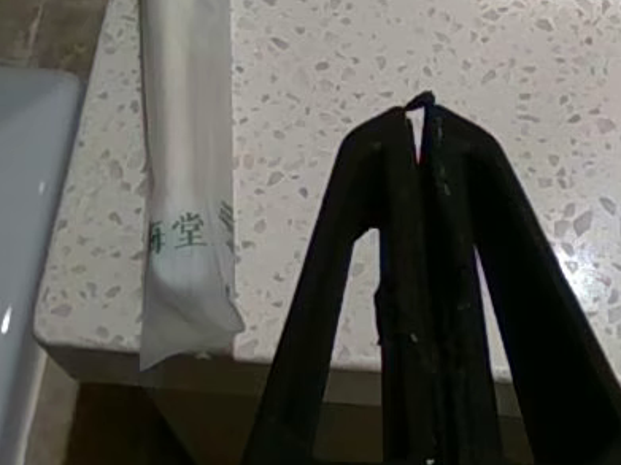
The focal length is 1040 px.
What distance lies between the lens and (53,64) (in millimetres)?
613

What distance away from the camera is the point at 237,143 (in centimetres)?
29.2

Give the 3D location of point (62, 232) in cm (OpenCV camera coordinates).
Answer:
(-6.7, 0.0, 28.3)

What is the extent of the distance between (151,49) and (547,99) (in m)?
0.11

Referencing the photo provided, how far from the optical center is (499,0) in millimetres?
309

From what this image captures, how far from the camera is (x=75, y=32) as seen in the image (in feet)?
2.04

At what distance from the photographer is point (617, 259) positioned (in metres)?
0.27

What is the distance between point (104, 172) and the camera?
0.29 meters

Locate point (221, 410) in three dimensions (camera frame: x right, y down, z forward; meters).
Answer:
(-0.028, 0.055, 0.327)

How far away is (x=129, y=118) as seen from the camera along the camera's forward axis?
0.29m

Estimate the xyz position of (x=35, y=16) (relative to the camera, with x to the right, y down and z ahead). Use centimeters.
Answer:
(-16.8, -13.2, 62.9)

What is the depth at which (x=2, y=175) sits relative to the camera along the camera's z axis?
0.55 m

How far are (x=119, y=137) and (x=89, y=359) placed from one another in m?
0.06

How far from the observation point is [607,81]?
29.6cm
